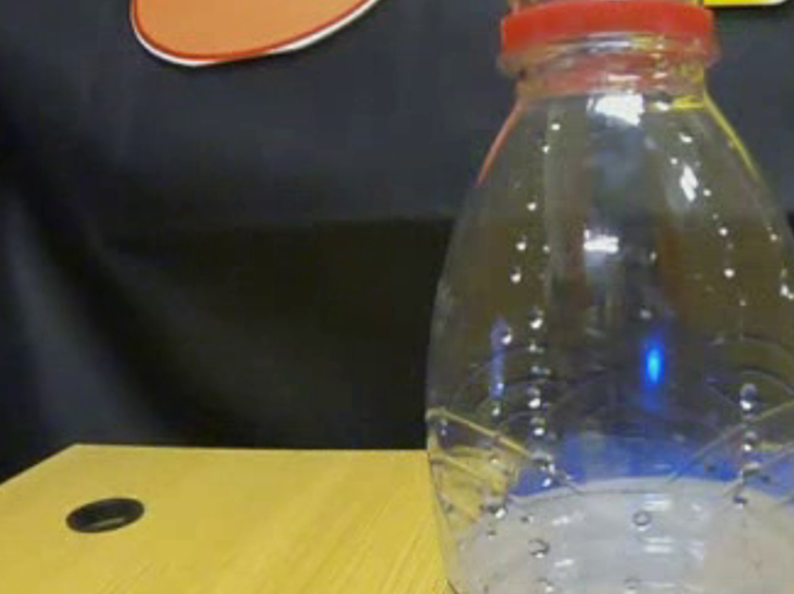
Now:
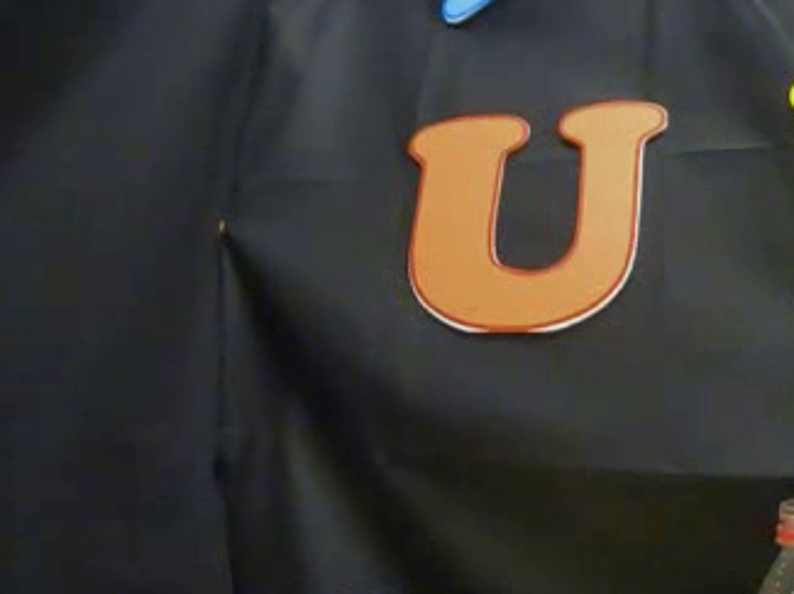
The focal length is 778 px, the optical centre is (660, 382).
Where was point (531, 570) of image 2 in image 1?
[285, 384]
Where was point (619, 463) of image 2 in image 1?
[384, 220]
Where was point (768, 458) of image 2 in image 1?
hidden
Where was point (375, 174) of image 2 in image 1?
out of view
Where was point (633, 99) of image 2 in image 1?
out of view
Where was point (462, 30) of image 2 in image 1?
out of view
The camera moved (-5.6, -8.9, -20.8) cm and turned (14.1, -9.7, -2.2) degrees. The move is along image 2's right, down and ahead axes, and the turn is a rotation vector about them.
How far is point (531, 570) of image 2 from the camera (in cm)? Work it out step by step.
Match in image 1: (285, 384)
Lens distortion: too large to triangulate
Estimated depth ≈ 76.2 cm
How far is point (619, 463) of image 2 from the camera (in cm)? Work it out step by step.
Match in image 1: (384, 220)
Lens distortion: too large to triangulate
Estimated depth ≈ 73.6 cm
